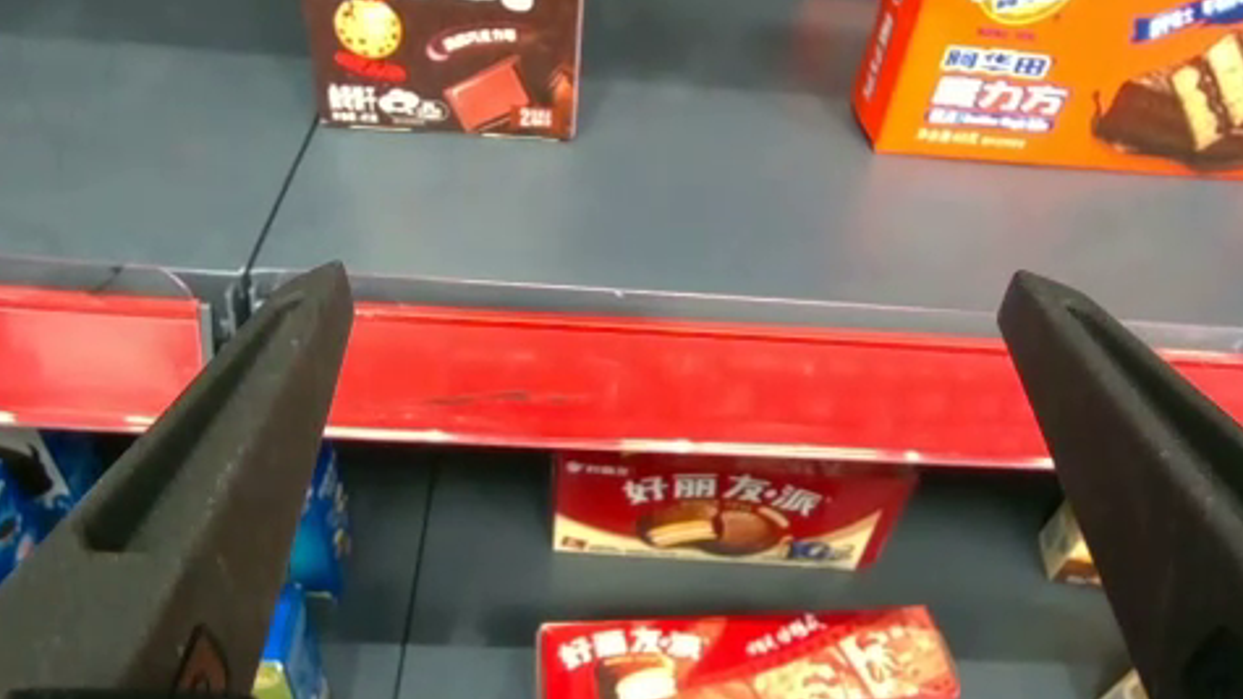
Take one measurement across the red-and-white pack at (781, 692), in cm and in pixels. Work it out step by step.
True size ≈ 23.3 cm
Opposite edges: (544, 698), (957, 689)
Size in pixels = √((957 − 544)² + (698 − 689)²) = 413 px
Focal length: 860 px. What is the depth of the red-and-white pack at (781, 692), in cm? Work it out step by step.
Distance from the camera = focal length × true size ÷ size in pixels = 860 × 23.3 ÷ 413 = 48.5 cm
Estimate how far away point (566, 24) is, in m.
0.288
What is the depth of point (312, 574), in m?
0.586
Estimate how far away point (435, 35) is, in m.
0.288
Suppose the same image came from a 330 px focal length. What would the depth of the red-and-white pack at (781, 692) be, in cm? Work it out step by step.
Distance from the camera = focal length × true size ÷ size in pixels = 330 × 23.3 ÷ 413 = 18.6 cm
